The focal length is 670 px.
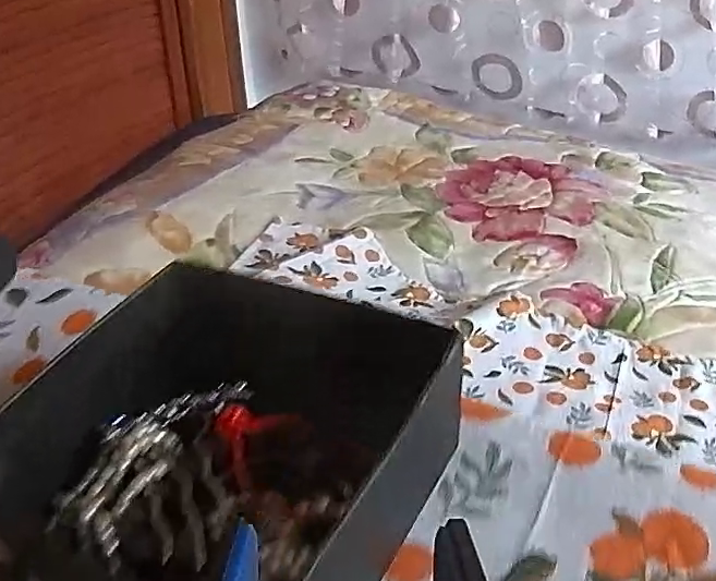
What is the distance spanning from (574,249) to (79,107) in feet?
2.767

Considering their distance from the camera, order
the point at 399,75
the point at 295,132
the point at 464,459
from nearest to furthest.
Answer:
the point at 464,459
the point at 295,132
the point at 399,75

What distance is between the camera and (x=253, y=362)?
264mm

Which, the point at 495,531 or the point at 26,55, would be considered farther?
the point at 26,55

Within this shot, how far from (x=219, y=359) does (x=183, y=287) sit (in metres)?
0.033

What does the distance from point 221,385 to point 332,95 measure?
3.862 ft

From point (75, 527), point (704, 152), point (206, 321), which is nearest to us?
point (75, 527)

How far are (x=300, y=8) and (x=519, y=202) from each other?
55.97 inches

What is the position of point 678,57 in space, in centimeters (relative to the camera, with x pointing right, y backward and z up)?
(90.3, -168.0, 68.7)

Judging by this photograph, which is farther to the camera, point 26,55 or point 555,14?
point 555,14

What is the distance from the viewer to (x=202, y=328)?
10.68 inches

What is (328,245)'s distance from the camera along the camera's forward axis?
2.863 feet

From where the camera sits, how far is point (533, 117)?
1982 mm

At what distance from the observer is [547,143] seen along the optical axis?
1.234 metres

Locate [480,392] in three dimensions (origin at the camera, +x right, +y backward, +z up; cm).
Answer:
(12.2, -65.9, -10.1)

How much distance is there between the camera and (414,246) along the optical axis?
0.930 meters

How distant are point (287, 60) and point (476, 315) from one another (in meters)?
1.756

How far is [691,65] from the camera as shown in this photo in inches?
65.88

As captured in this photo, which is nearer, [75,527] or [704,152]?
[75,527]

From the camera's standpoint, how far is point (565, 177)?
1096mm

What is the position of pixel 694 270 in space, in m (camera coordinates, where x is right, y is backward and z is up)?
(0.467, -0.852, 0.038)

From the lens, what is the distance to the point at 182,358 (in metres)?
0.277

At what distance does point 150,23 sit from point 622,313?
98.4 cm
